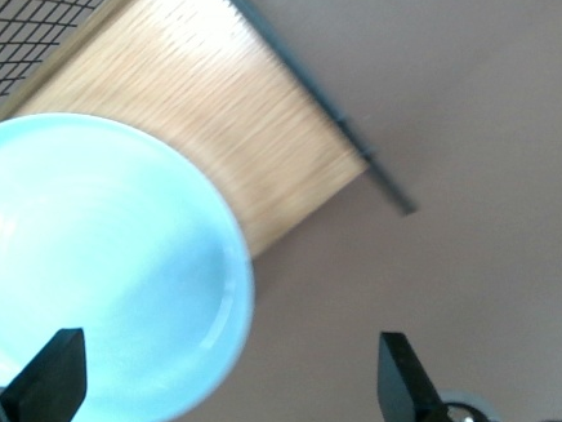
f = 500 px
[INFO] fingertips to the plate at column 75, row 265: 0.144 m.
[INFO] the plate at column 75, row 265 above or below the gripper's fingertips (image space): Above.
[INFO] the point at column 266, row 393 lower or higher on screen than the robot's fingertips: Lower.
